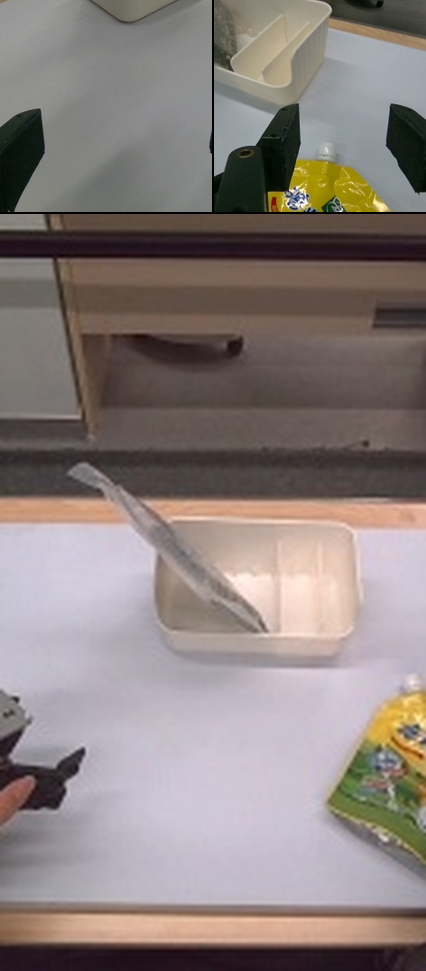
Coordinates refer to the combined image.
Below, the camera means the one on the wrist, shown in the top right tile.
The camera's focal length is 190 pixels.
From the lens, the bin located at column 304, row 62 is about 9.6 in away.
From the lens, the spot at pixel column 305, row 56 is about 9.4 in away.
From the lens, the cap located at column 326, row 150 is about 8.3 in away.
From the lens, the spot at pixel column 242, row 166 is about 2.4 in away.
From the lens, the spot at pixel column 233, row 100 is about 11.3 in away.
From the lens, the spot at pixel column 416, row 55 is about 13.4 in away.
